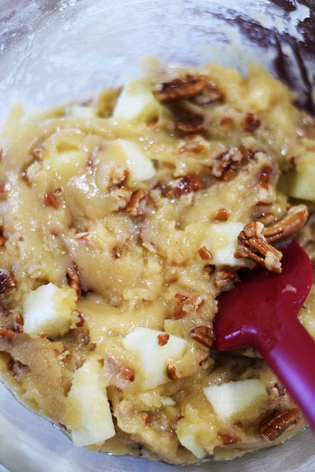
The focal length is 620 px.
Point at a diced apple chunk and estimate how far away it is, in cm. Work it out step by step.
Location: (91, 405)
Opposite edges: (87, 357), (94, 443)
Size in the image = √((94 - 87)² + (443 - 357)²) = 86 px
True size ≈ 2.9 cm
Depth = focal length × true size / size in the image = 620 × 2.9 / 86 = 20.9 cm
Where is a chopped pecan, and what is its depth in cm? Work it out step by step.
Location: (180, 89)
Opposite edges: (156, 95), (207, 80)
Size in the image = √((207 - 156)² + (95 - 80)²) = 53 px
True size ≈ 2.2 cm
Depth = focal length × true size / size in the image = 620 × 2.2 / 53 = 25.7 cm
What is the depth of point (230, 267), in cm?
22.9
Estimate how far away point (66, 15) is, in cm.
24.4
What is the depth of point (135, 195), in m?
0.237
